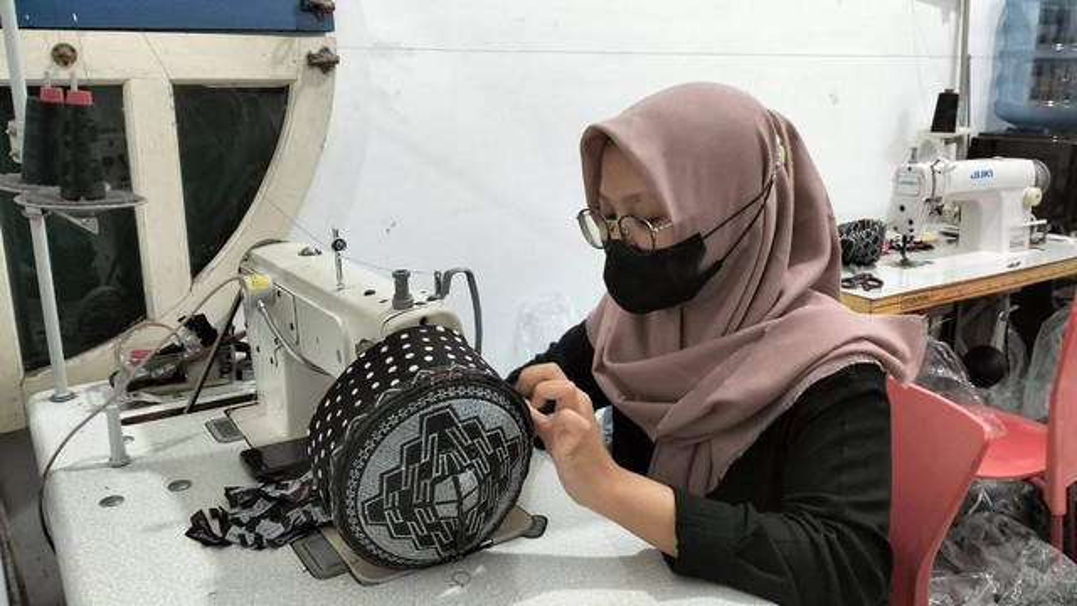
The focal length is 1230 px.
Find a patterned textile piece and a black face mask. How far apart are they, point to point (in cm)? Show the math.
Patterned textile piece: at (419, 450), depth ≈ 93.2 cm
Black face mask: at (665, 268), depth ≈ 109.0 cm
Difference in the image plane ≈ 24.7 cm
Depth difference = 109.0 − 93.2 = 15.8 cm
Straight-line distance = √(difference in the image plane² + depth difference²) = √(24.7² + 15.8²) = 29.3 cm
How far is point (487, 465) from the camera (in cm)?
96.0
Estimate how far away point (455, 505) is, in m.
0.955
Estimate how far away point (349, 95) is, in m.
1.602
